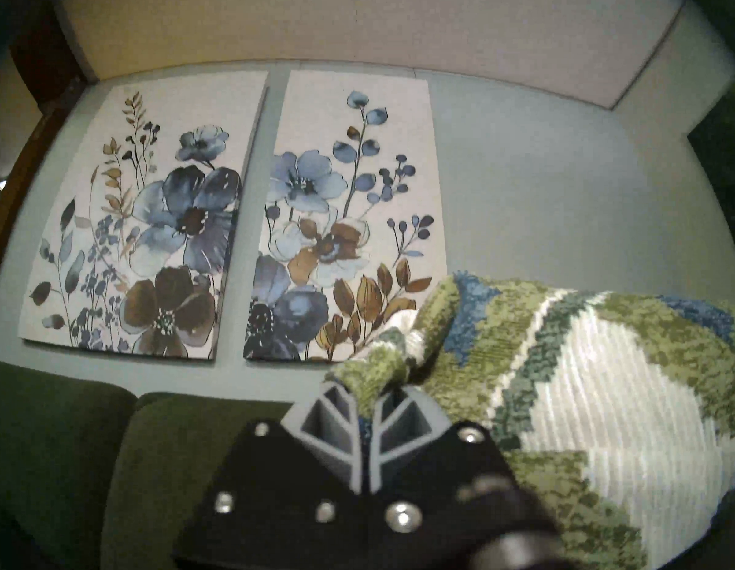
pixel 195,66 minus pixel 122,536 depth:
0.9 metres
pixel 441,123 minus pixel 140,327 depth:
0.4 metres
pixel 592,65 minus pixel 202,174 depth:
0.2 metres
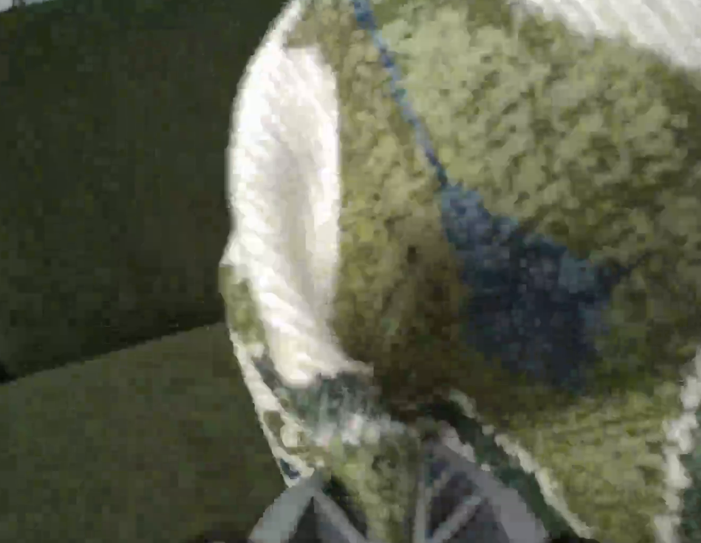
pixel 204,130 minus pixel 284,519 depth:
0.5 metres
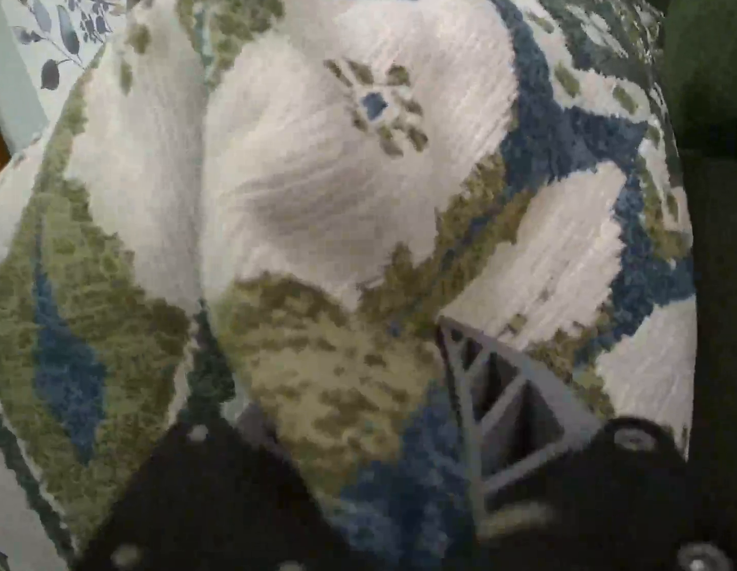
pixel 690,133 minus pixel 160,507 depth:
0.3 metres
